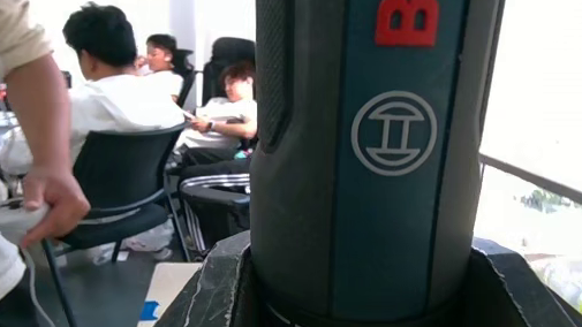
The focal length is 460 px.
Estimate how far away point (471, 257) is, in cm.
8.1
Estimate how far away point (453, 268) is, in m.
0.073
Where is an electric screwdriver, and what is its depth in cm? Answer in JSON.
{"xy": [379, 10], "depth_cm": 5.7}
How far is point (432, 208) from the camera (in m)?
0.066
